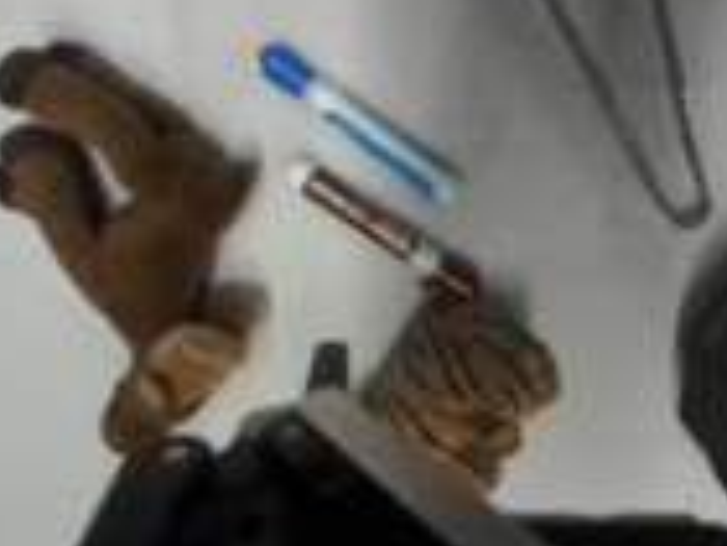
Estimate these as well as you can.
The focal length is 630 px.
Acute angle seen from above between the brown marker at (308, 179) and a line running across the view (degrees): 34
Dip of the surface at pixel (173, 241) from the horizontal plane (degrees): 27
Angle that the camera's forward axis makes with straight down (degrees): 22
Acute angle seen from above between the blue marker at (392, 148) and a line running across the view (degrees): 35
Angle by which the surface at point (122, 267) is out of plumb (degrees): 88
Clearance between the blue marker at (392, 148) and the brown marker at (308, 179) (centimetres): 2.1
